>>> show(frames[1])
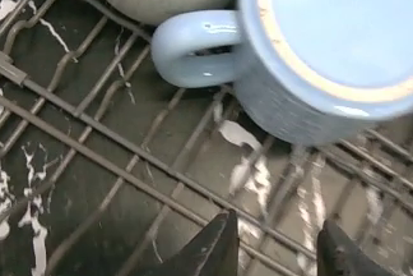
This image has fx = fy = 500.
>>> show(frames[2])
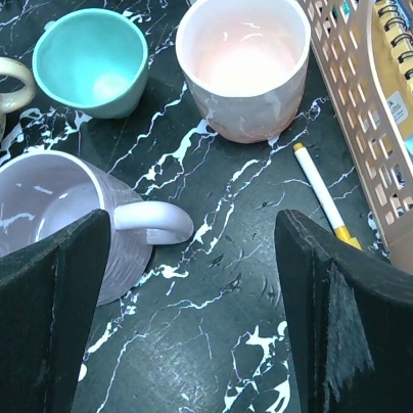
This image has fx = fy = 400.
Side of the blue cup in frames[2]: left.
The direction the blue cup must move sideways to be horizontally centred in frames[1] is left.
